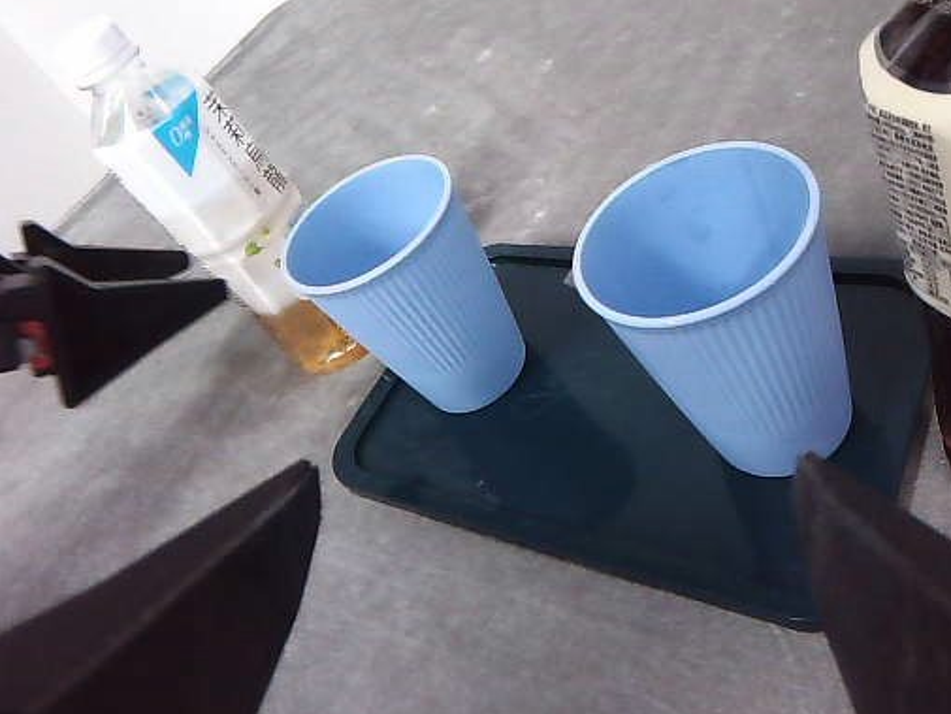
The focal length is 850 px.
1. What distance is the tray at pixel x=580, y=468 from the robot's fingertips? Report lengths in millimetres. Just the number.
242
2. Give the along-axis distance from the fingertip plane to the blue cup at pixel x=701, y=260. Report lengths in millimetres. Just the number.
200
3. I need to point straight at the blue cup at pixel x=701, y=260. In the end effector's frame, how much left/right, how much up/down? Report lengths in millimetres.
right by 55 and down by 37
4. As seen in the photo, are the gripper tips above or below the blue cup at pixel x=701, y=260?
below
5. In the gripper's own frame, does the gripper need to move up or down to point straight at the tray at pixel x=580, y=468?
down
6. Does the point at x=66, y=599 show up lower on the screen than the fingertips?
yes
